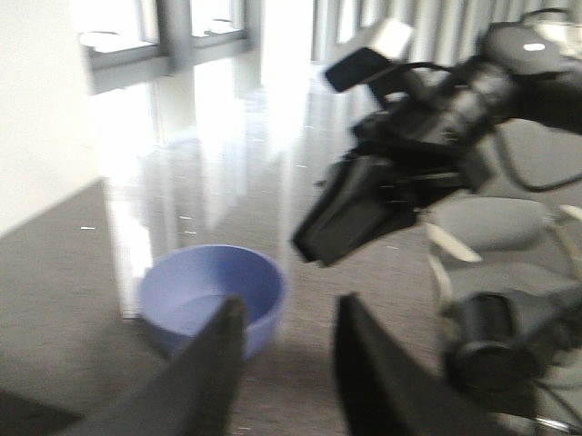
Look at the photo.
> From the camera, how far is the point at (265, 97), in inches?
Somewhere near 58.4 inches.
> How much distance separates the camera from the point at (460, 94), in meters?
It's about 0.299 meters away.
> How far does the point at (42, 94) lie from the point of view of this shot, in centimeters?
About 64.8 centimeters from the camera.
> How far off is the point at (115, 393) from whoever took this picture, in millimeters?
Its depth is about 402 millimeters.
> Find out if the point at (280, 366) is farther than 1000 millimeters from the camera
No
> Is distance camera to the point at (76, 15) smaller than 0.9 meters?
Yes
